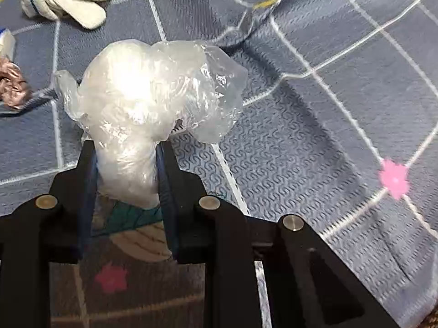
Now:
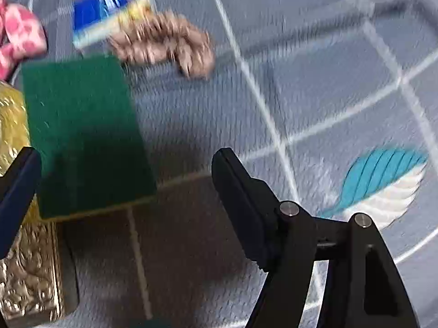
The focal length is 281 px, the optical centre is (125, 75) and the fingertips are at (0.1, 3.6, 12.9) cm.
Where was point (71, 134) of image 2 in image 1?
out of view
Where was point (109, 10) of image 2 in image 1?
out of view
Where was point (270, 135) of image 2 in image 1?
[57, 161]
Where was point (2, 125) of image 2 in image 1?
out of view
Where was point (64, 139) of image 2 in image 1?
out of view
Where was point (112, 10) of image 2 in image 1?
out of view
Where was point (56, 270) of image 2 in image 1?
out of view
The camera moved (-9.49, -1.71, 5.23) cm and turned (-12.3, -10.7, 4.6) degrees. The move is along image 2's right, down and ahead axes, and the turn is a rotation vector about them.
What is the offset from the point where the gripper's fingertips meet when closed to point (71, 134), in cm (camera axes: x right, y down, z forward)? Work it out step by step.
In image 1: out of view, so can't triangulate
Depth by eye ≈ 14.4 cm
Right of the camera = (x - centre x) · depth / focal length = (71 - 125) · 14.4 / 281 = -2.8 cm
Down from the camera = (y - centre y) · depth / focal length = (134 - 75) · 14.4 / 281 = 3.0 cm
From the fingertips = (right, down, depth) - fingertips = (-2.8, 3.0, 14.4) - (0.1, 3.6, 12.9) = (-2.9, -0.6, 1.5) cm
Would the fingertips close on that exact spot? no
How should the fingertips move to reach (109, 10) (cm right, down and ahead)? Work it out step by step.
In image 1: out of view, so can't triangulate
Depth by eye ≈ 22.8 cm
Right of the camera = (x - centre x) · depth / focal length = (109 - 125) · 22.8 / 281 = -1.3 cm
Down from the camera = (y - centre y) · depth / focal length = (10 - 75) · 22.8 / 281 = -5.3 cm
From the fingertips = (right, down, depth) - fingertips = (-1.3, -5.3, 22.8) - (0.1, 3.6, 12.9) = (-1.4, -8.9, 9.9) cm
Would the fingertips close on that exact spot? no
